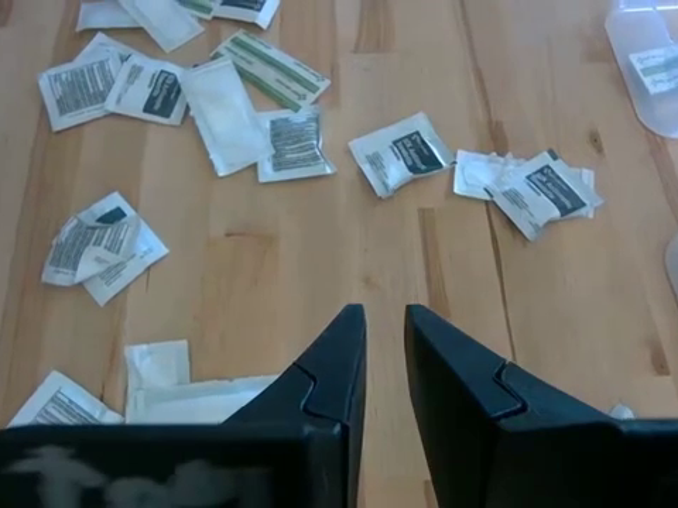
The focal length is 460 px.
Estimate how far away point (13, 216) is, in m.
0.287
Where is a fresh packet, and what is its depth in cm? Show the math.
Pixel: (401, 154)
Opposite edges: (363, 172), (438, 136)
Apparent span = sqrt((438 - 363)^2 + (172 - 136)^2) = 83 px
Real span ≈ 5.8 cm
Distance from the camera = focal length * real span / apparent span = 460 * 5.8 / 83 = 32.1 cm
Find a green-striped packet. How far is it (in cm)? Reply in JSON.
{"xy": [278, 75], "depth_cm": 32.8}
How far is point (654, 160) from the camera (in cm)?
30.7
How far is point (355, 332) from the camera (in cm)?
8.9
